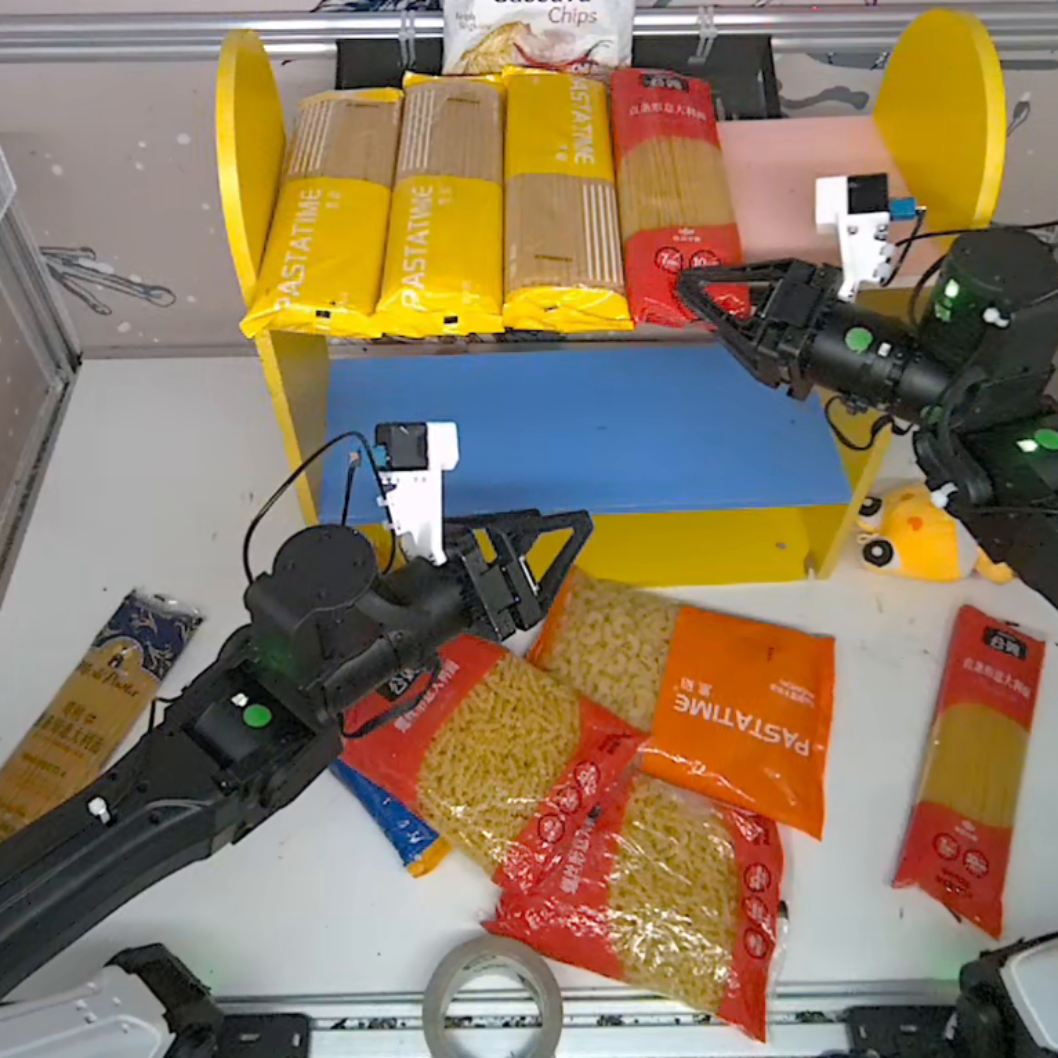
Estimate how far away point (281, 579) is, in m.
0.543
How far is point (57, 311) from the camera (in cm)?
123.1
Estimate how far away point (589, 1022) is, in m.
0.777
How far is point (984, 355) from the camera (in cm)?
55.4
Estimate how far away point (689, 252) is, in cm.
69.0
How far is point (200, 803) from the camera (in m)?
0.518
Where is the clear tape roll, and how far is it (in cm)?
(508, 949), 76.4 cm
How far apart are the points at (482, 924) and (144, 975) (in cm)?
26.3
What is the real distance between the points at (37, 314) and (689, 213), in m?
0.837
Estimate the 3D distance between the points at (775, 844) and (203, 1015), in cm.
46.3
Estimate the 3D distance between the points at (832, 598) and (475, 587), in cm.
54.0
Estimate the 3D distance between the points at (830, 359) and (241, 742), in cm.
41.8
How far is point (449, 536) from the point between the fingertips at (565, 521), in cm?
9.5
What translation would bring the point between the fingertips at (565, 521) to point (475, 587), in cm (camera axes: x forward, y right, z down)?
-8.5, -6.1, 3.3
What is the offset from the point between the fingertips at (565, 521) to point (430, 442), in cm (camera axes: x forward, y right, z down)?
-5.6, -9.0, -5.5
